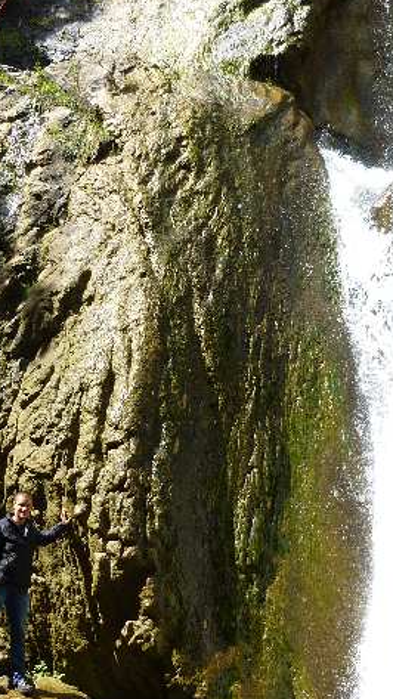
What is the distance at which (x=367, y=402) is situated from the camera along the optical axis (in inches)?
403

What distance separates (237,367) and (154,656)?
115 inches

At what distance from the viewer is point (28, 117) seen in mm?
11214

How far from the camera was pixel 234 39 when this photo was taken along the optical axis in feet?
46.5

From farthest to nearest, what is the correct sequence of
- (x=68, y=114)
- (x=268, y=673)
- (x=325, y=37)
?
(x=325, y=37), (x=68, y=114), (x=268, y=673)

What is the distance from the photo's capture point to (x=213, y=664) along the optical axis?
8.56 m

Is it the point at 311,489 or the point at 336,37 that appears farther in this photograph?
the point at 336,37

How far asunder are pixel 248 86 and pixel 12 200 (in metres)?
3.44

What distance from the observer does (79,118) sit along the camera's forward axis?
1089 centimetres

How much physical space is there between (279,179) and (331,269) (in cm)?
122

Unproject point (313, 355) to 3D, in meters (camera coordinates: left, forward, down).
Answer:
(-1.24, 10.33, 0.06)

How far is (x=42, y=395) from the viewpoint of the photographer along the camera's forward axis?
938 cm

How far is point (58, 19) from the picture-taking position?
16477mm

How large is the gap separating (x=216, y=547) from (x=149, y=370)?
175cm

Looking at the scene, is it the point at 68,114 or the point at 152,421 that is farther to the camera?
the point at 68,114

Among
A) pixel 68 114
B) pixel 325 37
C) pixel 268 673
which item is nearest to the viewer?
pixel 268 673

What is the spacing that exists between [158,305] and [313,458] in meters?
2.19

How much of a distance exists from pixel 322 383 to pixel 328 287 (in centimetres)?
136

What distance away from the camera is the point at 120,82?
11.5 metres

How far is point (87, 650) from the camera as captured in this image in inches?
343

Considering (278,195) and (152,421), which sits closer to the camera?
(152,421)

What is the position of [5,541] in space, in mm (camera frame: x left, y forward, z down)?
(1631, 8465, 1641)

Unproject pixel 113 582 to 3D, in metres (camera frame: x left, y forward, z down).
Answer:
(0.71, 8.43, 2.00)
